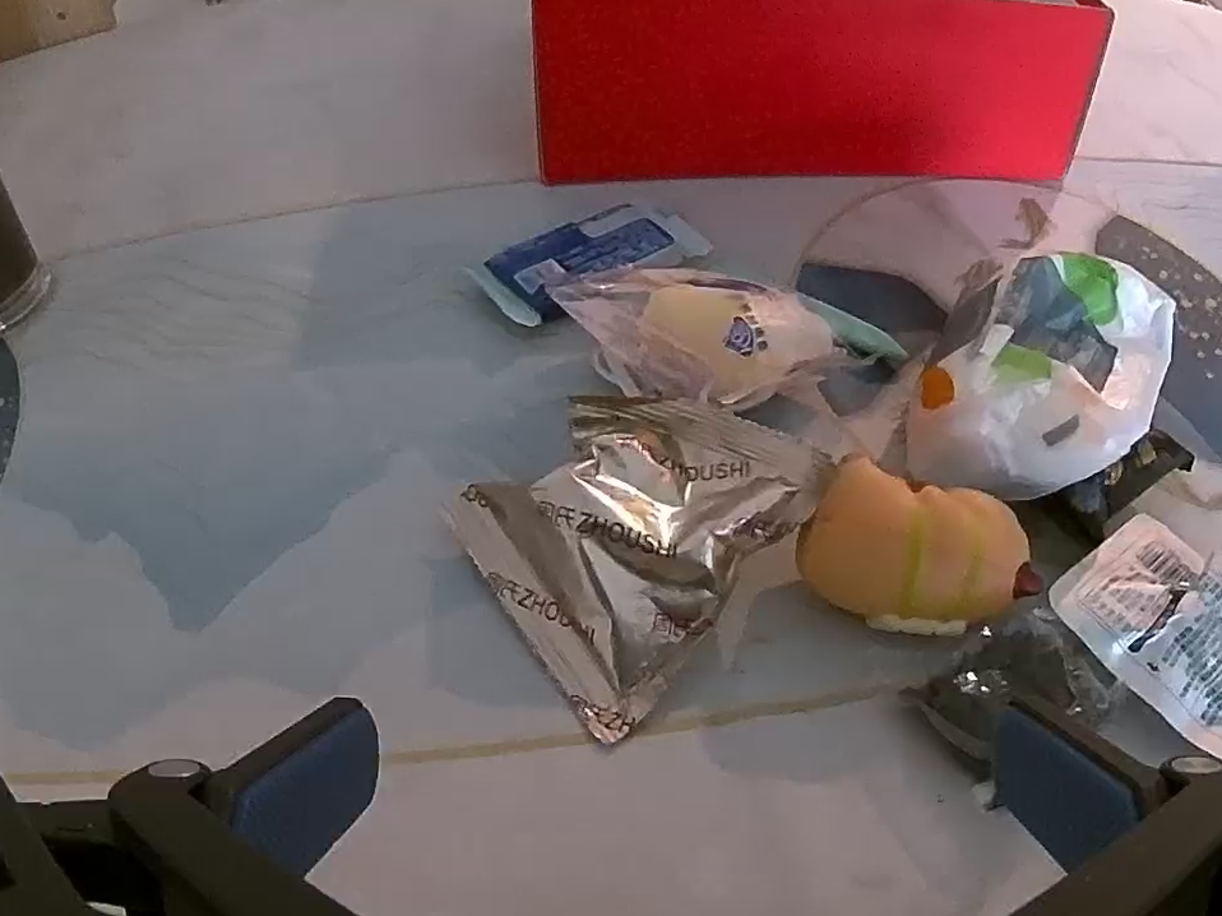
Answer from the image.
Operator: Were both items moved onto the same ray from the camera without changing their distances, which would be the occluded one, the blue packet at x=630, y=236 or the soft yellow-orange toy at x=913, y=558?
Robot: the blue packet
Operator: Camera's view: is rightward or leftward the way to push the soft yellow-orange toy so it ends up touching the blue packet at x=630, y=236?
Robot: leftward
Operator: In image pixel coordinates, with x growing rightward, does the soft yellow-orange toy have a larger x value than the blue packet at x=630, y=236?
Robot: yes
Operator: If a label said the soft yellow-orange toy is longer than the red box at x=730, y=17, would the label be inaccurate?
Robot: yes
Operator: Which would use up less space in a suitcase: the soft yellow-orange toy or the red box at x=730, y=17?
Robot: the soft yellow-orange toy
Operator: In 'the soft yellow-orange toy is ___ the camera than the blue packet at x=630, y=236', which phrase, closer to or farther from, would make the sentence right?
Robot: closer to
